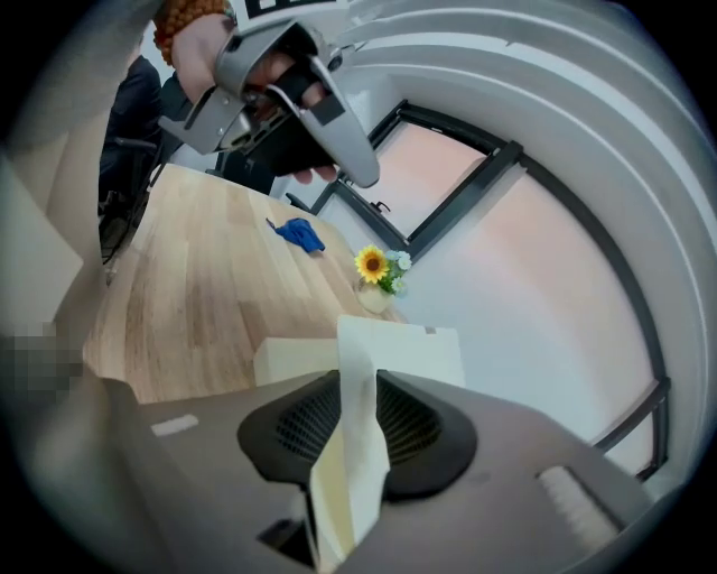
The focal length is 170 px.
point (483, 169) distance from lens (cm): 65.7
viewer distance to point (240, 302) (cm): 22.9
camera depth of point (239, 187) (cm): 44.9
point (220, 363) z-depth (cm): 15.5
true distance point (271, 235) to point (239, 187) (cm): 26.6
